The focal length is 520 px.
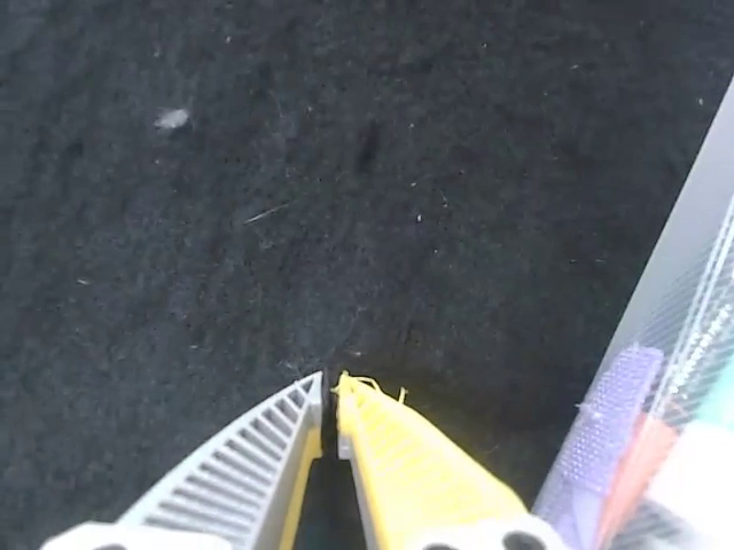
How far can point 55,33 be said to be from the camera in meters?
0.158

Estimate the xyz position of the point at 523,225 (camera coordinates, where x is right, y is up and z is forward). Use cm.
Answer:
(5.0, 1.3, 15.6)

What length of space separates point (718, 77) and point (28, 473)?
236mm

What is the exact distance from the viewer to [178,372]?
151 mm

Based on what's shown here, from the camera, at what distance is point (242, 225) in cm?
15.5

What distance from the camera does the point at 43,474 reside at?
0.148 metres

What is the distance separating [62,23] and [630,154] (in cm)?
17.6

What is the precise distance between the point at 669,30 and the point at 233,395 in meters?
0.173

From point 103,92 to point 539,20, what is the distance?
0.440 ft

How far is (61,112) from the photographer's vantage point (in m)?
0.156

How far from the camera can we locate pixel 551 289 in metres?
0.154

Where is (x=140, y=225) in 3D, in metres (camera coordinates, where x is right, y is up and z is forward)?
(-0.063, 0.013, 0.154)

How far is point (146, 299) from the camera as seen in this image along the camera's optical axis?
15.2 cm

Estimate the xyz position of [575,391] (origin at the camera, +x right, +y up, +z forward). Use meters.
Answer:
(0.064, -0.035, 0.152)

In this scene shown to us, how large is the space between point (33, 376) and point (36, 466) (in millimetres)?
26

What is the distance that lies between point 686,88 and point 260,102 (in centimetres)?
13.0

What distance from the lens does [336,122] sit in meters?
0.157

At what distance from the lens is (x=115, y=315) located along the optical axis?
0.152m
